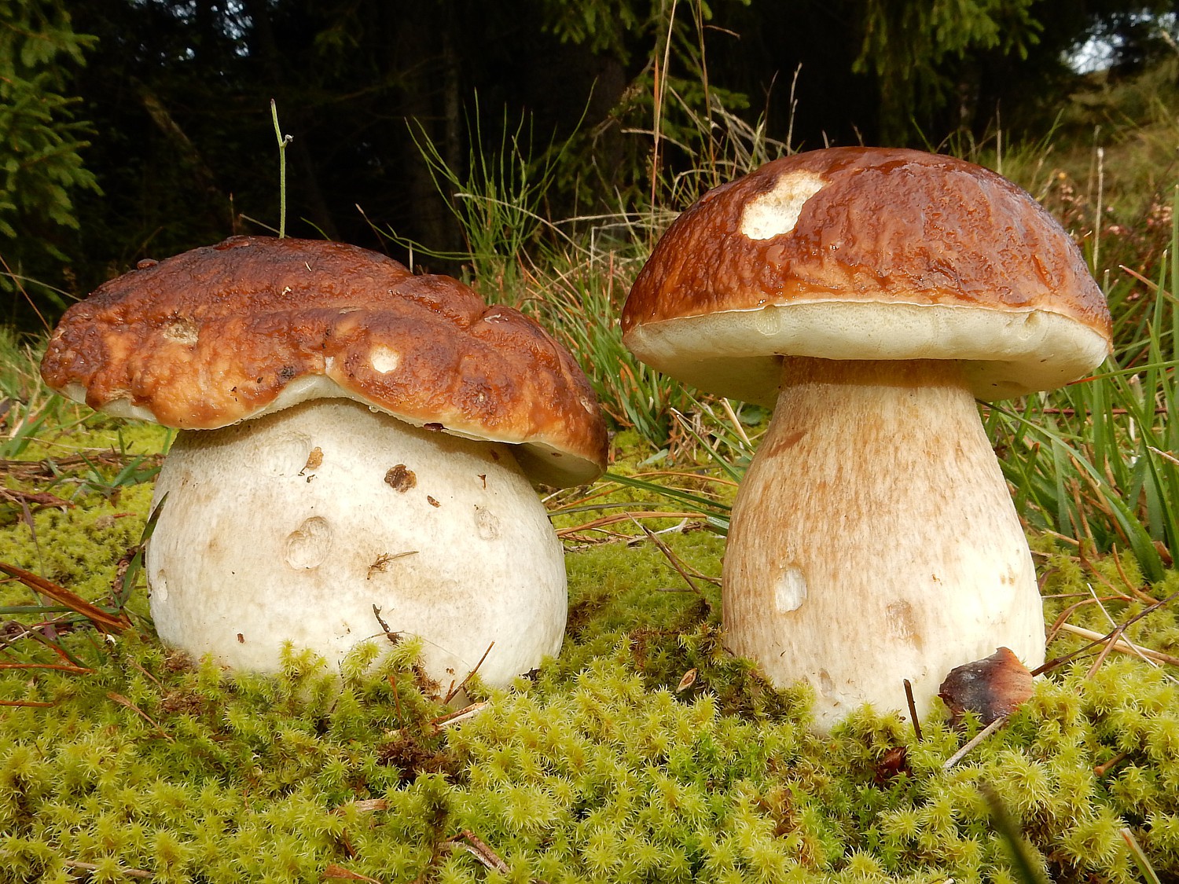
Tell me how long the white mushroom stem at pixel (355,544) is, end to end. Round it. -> 10 cm
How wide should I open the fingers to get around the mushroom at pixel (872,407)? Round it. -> 11 cm
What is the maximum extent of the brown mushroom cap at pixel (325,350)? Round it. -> 13 cm
